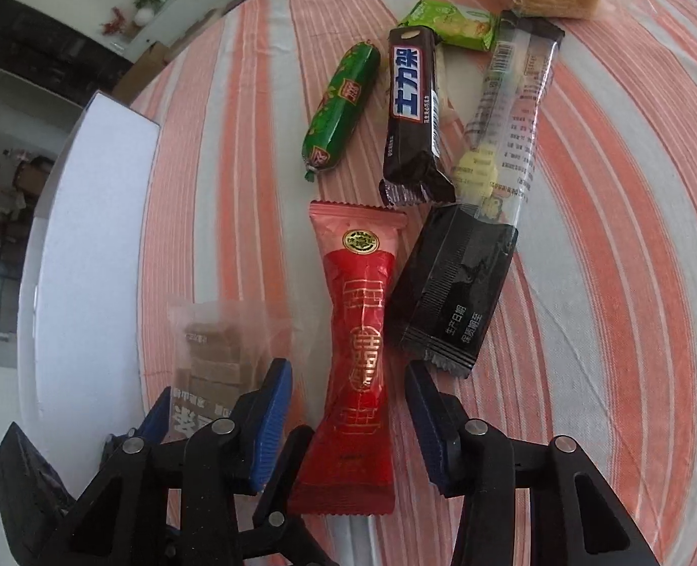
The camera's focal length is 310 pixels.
Input: What depth does the camera see the surface at (454, 280) at in centimeters?
Output: 10.8
Input: Report the depth value at the surface at (113, 199). Use centimeters.
Output: 22.9
Input: What's the range from the camera to the surface at (579, 209) in centimeters?
Output: 10.2
Input: what is the distance from camera to the surface at (197, 133) minus the distance to the surface at (483, 350)
Use centimeters.
Output: 12.4
